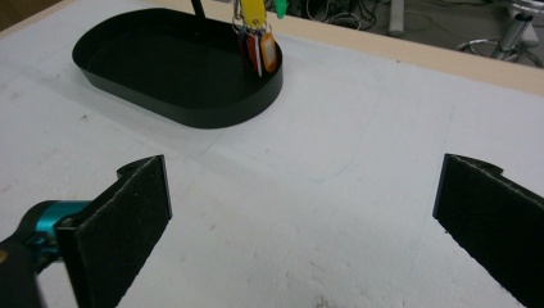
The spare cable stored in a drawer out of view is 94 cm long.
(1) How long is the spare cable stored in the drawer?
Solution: The spare cable is 94 cm long.
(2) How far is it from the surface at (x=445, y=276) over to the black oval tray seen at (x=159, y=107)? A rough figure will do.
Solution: 30 cm
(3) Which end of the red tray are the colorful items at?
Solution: The tray is black, not red, and the colorful items are at its right end.
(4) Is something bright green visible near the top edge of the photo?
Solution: Yes, a small part of it.
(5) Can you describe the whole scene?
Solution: A gripper with dark, flat jaws is open above a scuffed white tabletop. Towards the back is a black oval tray with a post, and colorful items, including a yellow one, hang at its right end. Cables and metal furniture legs can be seen on the floor beyond the table.
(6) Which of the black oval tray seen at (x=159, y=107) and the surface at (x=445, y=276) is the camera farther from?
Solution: The black oval tray seen at (x=159, y=107)
